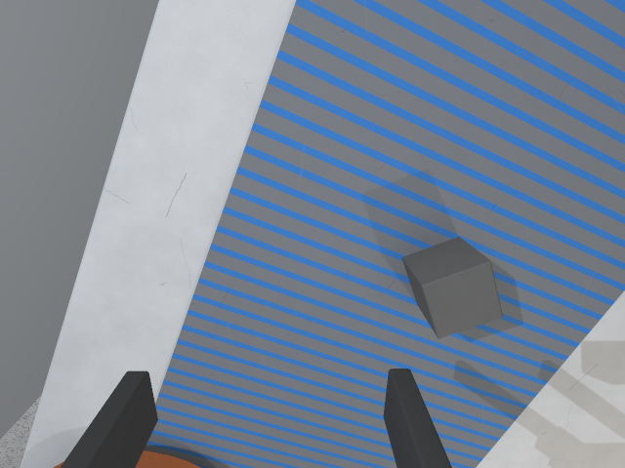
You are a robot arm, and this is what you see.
[request] Quick one: fingertip distance to pixel (x=214, y=313)? (Unit: mm) Number only.
[reply] 191
[request] Quick one: fingertip distance to pixel (x=308, y=40)? (Unit: mm) Number only.
[reply] 198
[request] Quick one: fingertip distance to the cube? (Unit: mm) Number only.
[reply] 161
[request] Quick one: fingertip distance to pixel (x=210, y=358)? (Unit: mm) Number only.
[reply] 217
